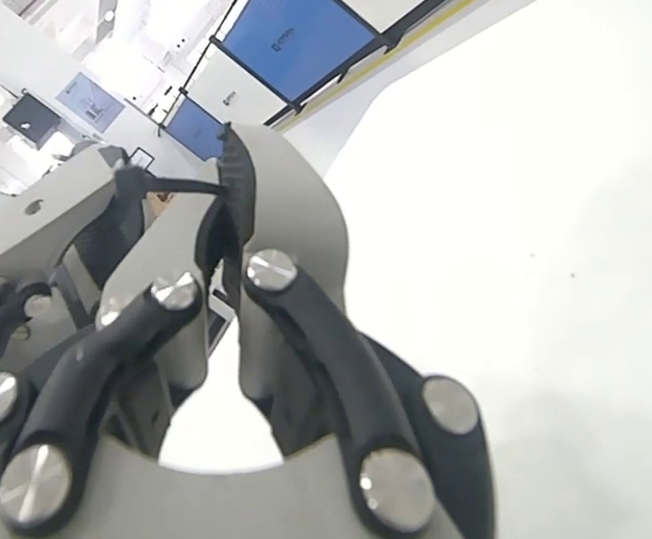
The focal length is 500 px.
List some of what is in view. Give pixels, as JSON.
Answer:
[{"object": "thin black plastic zip tie", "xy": [175, 187]}]

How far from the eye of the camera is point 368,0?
269.7 cm

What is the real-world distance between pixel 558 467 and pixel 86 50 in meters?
7.778

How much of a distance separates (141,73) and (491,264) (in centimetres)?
723.5

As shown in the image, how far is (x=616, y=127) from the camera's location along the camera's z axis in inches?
11.54

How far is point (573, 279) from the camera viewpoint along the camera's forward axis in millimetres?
263

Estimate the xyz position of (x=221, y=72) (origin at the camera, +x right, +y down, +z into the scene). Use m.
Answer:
(-0.847, -1.668, 3.668)

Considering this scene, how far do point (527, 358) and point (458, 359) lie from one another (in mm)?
39

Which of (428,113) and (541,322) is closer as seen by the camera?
(541,322)

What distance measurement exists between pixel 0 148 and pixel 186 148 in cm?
340.3

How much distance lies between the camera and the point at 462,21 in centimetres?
220.1

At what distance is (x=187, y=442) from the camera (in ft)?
1.623

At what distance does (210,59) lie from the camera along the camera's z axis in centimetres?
358.1

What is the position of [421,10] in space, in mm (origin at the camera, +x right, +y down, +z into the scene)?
(567, -1500, 2626)

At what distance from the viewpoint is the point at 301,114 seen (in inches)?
141.54

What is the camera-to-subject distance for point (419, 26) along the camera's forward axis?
2.660m

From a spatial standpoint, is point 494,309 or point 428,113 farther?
point 428,113

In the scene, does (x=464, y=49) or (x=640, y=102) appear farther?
(x=464, y=49)
